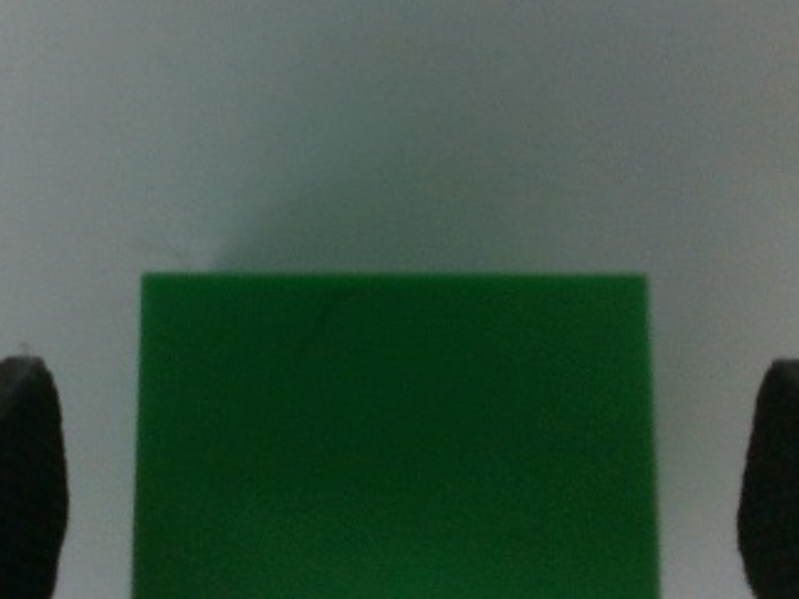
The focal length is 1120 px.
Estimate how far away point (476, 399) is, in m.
0.114
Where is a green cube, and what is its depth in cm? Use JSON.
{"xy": [394, 434], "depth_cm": 11.2}
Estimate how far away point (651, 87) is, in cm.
15.8
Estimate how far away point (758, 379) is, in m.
0.153
